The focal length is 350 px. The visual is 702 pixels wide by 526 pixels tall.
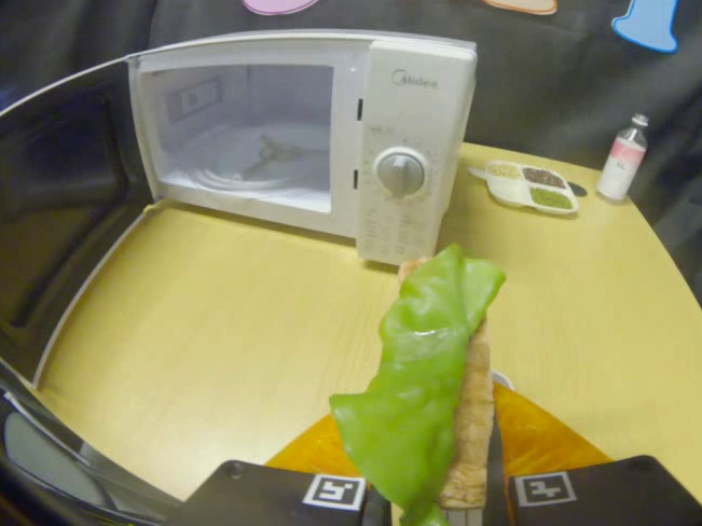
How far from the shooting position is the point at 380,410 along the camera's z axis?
0.276 ft

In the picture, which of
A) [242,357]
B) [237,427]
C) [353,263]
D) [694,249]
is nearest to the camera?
[237,427]

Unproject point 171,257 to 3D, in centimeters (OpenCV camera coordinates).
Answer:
(-23.0, -0.4, 39.6)

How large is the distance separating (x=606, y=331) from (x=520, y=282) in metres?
0.123

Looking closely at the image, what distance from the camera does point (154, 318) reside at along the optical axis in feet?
1.064

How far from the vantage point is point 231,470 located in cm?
7.7

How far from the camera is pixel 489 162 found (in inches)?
22.79

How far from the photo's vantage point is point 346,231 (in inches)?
15.90

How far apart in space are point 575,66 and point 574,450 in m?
0.726

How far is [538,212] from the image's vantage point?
18.76 inches

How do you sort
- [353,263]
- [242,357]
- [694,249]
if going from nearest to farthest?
[242,357] < [353,263] < [694,249]

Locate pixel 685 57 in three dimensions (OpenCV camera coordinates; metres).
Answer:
(0.639, -0.478, 0.313)

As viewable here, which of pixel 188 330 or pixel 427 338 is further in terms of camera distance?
pixel 188 330

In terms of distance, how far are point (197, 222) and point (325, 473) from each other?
1.446ft

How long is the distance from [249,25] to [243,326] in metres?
0.764

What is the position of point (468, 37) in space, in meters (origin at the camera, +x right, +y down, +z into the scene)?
(0.196, -0.493, 0.501)

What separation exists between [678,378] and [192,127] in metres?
0.740

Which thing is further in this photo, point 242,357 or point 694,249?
point 694,249

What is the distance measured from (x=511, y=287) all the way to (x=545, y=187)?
28.5 centimetres

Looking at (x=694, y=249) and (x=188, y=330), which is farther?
(x=694, y=249)

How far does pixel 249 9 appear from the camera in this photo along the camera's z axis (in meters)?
0.577

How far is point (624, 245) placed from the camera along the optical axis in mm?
414

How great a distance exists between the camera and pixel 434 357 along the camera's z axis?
0.317ft
